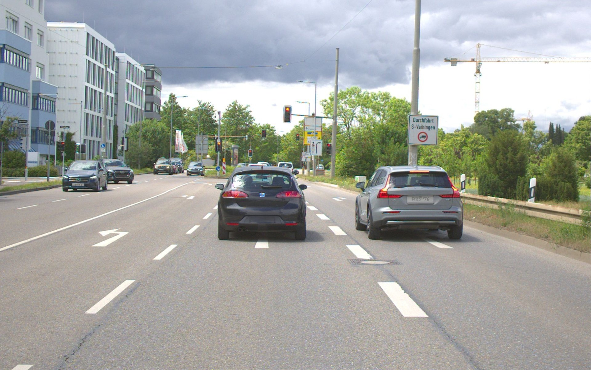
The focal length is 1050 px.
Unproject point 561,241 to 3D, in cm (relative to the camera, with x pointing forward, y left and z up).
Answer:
(1821, -462, -103)

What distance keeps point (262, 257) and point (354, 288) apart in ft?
14.1

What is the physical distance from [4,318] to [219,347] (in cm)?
261

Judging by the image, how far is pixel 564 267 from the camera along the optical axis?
15468mm

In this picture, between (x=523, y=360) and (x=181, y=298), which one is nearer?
(x=523, y=360)

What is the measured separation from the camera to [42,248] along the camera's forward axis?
18.2 metres

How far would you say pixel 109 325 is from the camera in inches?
393

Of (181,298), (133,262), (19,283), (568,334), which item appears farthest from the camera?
(133,262)

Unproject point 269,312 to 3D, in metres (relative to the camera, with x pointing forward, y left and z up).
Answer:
(10.83, 0.25, -1.33)

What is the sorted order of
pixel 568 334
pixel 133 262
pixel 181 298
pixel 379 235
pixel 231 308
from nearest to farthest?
pixel 568 334, pixel 231 308, pixel 181 298, pixel 133 262, pixel 379 235

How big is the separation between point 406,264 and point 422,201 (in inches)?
163

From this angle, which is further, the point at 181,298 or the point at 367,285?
the point at 367,285

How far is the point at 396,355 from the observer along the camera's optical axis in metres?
8.49

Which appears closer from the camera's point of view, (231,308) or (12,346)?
(12,346)

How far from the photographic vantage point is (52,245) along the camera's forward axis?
1854 cm

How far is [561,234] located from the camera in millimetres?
17818

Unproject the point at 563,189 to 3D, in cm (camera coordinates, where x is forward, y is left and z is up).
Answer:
(7037, -1802, -54)

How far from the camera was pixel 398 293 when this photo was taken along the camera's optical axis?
40.9 feet

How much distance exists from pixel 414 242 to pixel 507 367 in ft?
39.5

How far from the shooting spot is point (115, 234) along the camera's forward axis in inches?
856

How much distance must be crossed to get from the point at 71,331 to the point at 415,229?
1140 centimetres

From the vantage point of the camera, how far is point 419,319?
1044 cm

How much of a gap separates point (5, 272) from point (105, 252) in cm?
348
